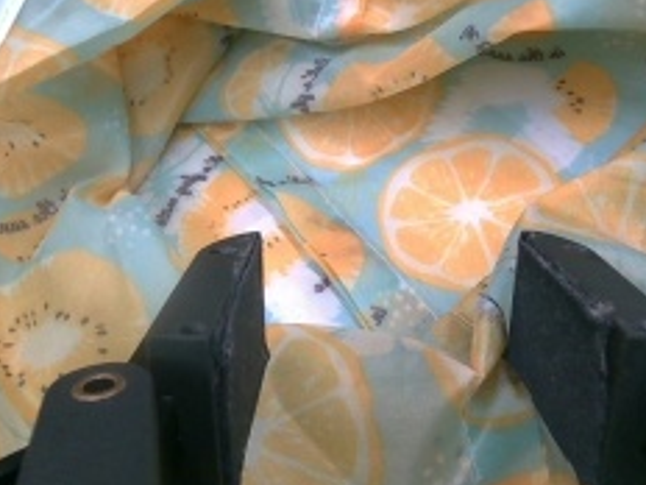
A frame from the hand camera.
(1) How far does the point at (555, 277) sit from the point at (536, 196) (cm)? Just the number.
Solution: 6.9
(2) The point at (346, 274) is how far from the camera (cm)? Just the number.
Solution: 15.5
(3) Say the depth of the point at (151, 383). Use cm. Just the number.
Solution: 7.2
(4) How far off is the point at (536, 196) from whoever took this picture (cm)? Just the number.
Solution: 15.2
(5) From the point at (43, 110), how far is the point at (151, 383) (cm)? Just the number.
Solution: 12.0
(6) Is the gap between the camera and the point at (555, 277) smaller than 20 centimetres? True or false?
Solution: True
(7) How far does the point at (335, 310) lie from the point of view of this shot (cm)? Just the number.
Solution: 14.6
